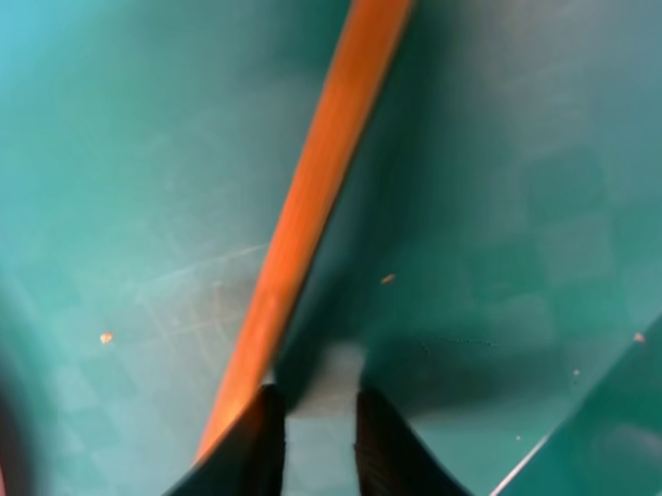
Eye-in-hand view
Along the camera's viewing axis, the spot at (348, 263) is 3 in out.
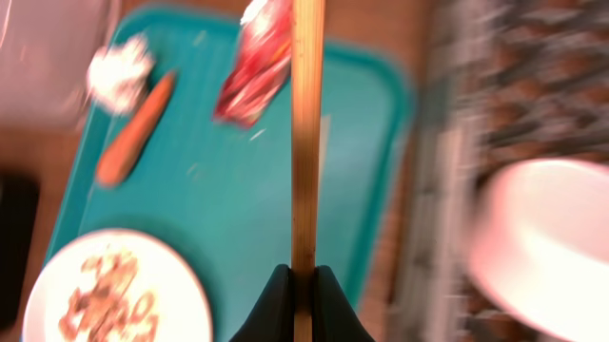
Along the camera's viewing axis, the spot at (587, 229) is 7 in out.
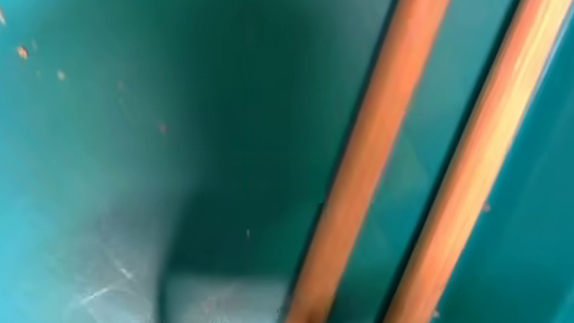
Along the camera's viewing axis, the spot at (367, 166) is 4 in out.
